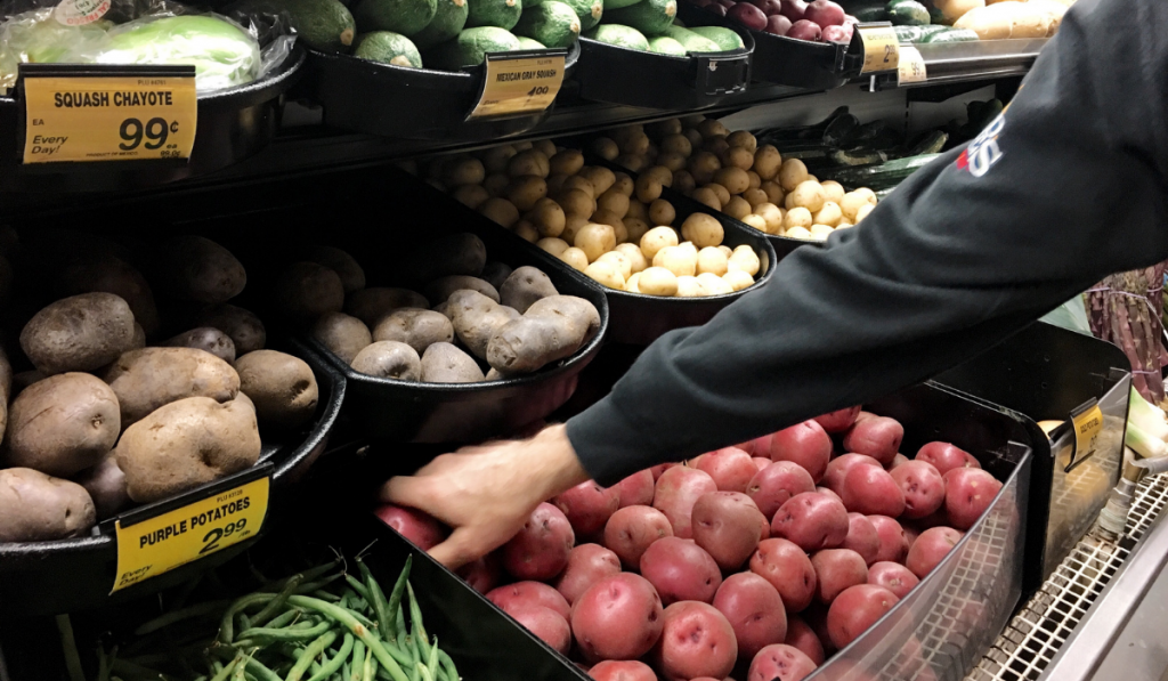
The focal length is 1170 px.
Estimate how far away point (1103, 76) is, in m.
0.630
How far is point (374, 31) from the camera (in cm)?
83.4
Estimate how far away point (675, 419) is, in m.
0.745
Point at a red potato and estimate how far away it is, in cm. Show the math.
Location: (617, 618)
Edges: (578, 646), (655, 591)
Size in the image = √((655 - 578)² + (646 - 591)²) = 95 px
Real size ≈ 7.0 cm
Distance from the camera = focal length · real size / size in the image = 1170 · 7.0 / 95 = 86.2 cm
